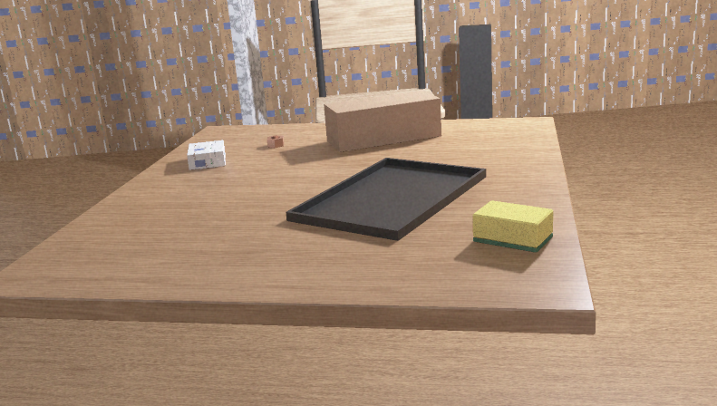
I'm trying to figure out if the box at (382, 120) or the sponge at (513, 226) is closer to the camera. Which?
Pretty sure it's the sponge.

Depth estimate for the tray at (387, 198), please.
Roughly 119 centimeters from the viewpoint.

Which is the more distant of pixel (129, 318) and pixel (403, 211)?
pixel (403, 211)

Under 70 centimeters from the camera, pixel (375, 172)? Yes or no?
No

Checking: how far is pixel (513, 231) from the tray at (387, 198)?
They're about 27 centimeters apart.

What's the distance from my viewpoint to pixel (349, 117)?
It's 144 centimeters away.

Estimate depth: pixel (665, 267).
236 centimeters or so.

